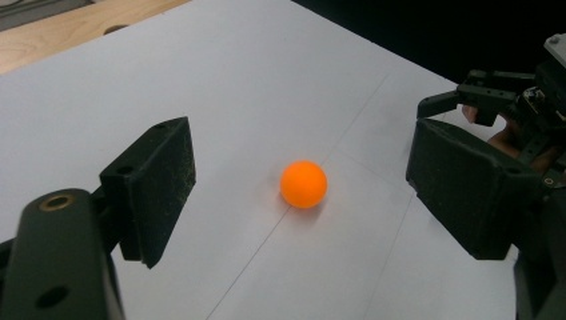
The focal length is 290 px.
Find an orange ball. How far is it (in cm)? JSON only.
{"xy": [303, 176], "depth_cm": 23.0}
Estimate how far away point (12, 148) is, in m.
0.235
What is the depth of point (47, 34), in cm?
36.1
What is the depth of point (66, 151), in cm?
24.3
